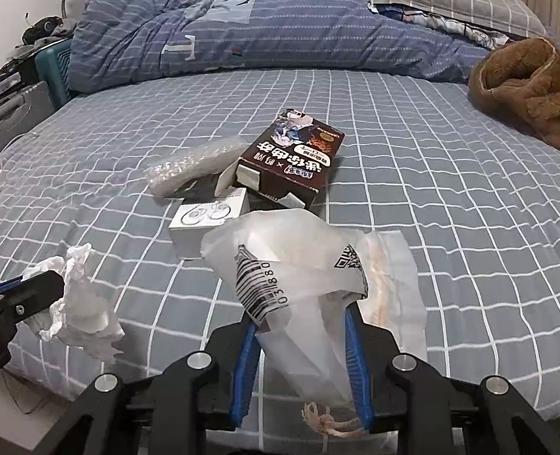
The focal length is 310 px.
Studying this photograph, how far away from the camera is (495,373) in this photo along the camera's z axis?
0.190 meters

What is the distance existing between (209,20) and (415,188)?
34.07 inches

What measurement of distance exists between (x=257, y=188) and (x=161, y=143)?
11.39 inches

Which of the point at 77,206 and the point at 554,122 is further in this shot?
the point at 554,122

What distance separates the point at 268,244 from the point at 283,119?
31.3 centimetres

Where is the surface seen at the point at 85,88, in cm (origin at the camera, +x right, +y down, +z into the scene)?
(-73.5, -51.2, 91.2)

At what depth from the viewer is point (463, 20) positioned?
2.347 ft

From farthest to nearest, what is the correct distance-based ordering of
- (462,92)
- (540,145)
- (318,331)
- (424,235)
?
(462,92)
(540,145)
(424,235)
(318,331)

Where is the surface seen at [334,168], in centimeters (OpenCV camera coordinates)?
(7.4, -8.0, 41.2)

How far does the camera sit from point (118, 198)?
397mm

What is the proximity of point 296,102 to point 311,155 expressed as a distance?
1.170 ft

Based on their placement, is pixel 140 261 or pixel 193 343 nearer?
pixel 193 343

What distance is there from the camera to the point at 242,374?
0.245ft

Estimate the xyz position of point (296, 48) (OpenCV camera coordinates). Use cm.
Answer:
(4.0, -53.5, 82.1)

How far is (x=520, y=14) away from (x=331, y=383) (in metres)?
1.220

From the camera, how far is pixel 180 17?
0.862m

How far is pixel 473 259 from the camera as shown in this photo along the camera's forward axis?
0.906 ft

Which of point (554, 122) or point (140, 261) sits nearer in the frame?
point (140, 261)

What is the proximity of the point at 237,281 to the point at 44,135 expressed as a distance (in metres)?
0.931

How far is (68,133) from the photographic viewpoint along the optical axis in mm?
660

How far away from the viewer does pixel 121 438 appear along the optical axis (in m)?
0.053

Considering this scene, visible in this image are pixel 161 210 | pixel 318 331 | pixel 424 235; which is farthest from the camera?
pixel 161 210

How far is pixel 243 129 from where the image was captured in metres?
0.542
